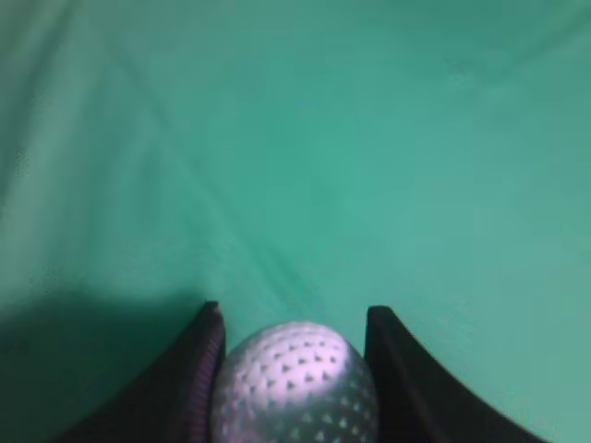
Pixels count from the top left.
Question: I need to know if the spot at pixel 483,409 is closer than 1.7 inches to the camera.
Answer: no

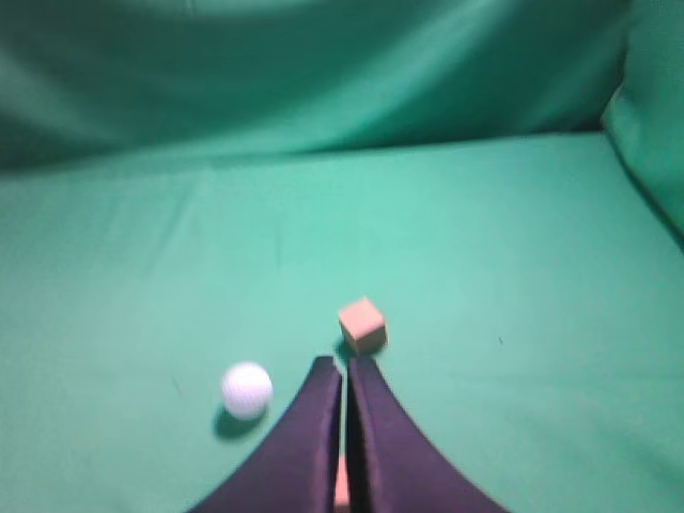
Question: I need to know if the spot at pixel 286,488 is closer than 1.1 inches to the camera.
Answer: no

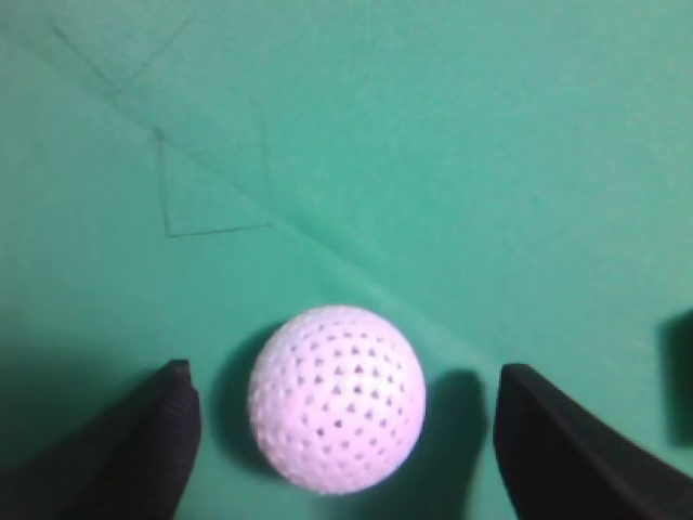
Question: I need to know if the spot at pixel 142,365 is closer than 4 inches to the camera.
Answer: no

